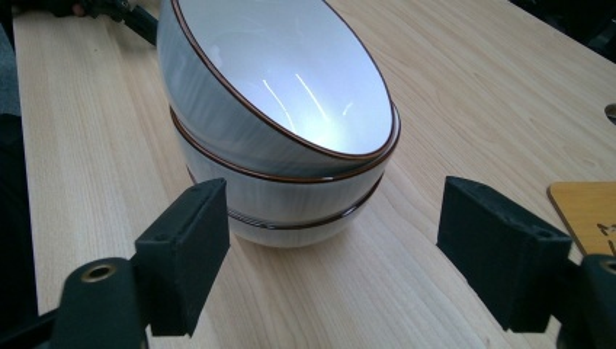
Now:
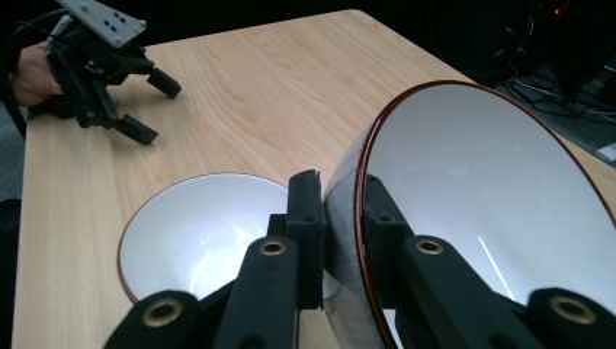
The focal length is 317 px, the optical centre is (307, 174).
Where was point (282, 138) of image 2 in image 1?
hidden
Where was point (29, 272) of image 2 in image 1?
[40, 170]
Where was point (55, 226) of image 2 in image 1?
[63, 125]
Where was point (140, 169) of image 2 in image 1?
[153, 72]
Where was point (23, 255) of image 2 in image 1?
[31, 152]
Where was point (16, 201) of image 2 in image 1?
[9, 113]
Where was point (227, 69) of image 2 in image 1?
out of view
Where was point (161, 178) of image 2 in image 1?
hidden
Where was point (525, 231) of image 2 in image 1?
out of view
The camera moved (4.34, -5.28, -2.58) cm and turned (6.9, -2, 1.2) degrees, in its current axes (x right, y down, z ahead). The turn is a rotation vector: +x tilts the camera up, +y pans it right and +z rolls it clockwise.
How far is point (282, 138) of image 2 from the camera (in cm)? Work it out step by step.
In image 1: hidden, so can't triangulate
Depth ≈ 38.4 cm
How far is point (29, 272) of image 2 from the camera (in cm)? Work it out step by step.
In image 1: (40, 170)
Lens distortion: small
Corrected for the turn = (40, 170) rotated by (-6.9, 2, -1.2) degrees = (57, 213)
Disparity in y = 213 - 272 = -59 px
Pixels from centre = 213 - 174 = 39 px
Depth = (focal length × move down - pixels from centre × move ahead) / disparity = (317 × (-5.28) - 39 × (-2.58)) / (-59) = (-1673.76 - (-100.62)) / (-59) = -1573.14 / (-59) = 26.7 cm
